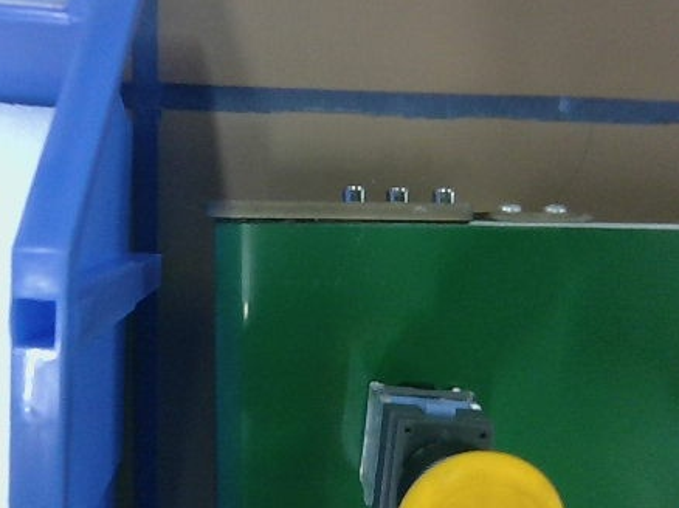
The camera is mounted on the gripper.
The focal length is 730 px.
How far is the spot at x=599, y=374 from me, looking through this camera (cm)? Around 23.2 centimeters.
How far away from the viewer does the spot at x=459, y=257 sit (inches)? The spot at x=459, y=257 sits about 8.9 inches away.
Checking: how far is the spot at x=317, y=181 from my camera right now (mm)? The camera is 292 millimeters from the spot at x=317, y=181.
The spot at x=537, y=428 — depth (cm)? About 23.3 centimeters from the camera.
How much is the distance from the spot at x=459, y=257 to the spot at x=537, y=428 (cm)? roughly 6.1 centimeters
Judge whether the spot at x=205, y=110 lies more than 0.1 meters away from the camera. yes
